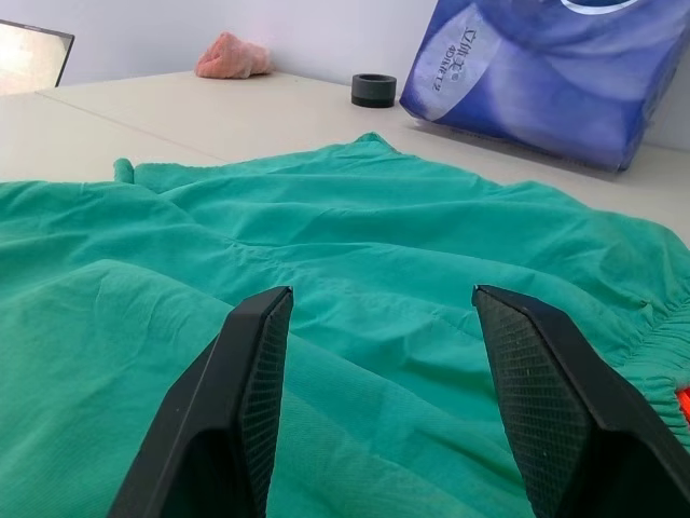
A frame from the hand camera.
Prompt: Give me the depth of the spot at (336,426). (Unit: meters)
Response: Roughly 0.141 meters.

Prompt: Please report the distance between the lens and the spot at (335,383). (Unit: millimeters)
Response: Roughly 157 millimeters.

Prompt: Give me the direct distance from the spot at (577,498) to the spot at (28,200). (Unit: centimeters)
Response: Roughly 31.9 centimeters.

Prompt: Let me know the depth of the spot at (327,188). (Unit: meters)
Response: Roughly 0.324 meters.

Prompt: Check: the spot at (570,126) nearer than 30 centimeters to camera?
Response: No.

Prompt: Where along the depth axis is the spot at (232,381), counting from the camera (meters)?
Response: Roughly 0.066 meters.

